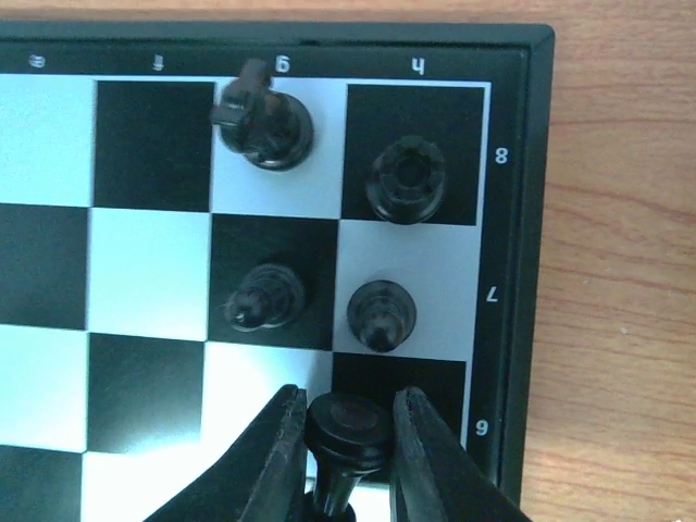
Camera distance of pixel column 272, row 377?
10.4 centimeters
What depth does the camera see pixel column 283, row 109 at?
8.6 centimeters
Would you say pixel column 203, row 126 sits under 16 centimeters away from the camera? (Y/N)
Y
